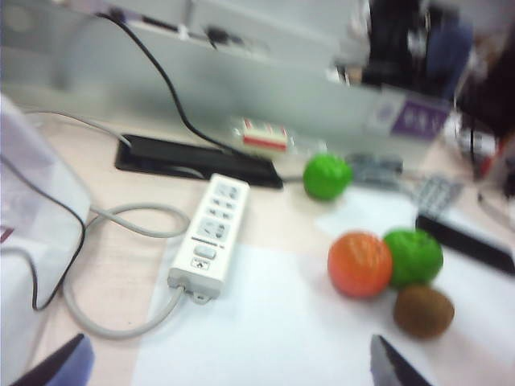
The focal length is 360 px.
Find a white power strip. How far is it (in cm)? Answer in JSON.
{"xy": [199, 267], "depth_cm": 36.5}
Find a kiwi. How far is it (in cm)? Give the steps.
Location: (422, 311)
Edge pixels: (412, 334), (433, 289)
Size in pixels = sqrt((433 - 412)**2 + (334 - 289)**2) = 50 px
Actual size ~ 5.6 cm
Distance from the camera = focal length * actual size / size in pixels = 360 * 5.6 / 50 = 40.3 cm
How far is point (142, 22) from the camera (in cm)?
76.9
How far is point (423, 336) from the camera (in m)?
0.40
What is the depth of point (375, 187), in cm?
71.8
